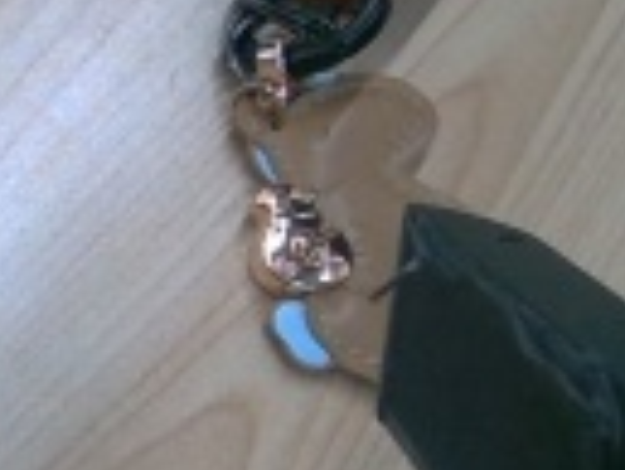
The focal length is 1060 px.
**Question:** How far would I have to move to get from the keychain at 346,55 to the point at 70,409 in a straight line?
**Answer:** 0.074 m.

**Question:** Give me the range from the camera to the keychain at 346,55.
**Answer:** 0.183 m.

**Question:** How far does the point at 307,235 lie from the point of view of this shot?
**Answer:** 0.178 m.

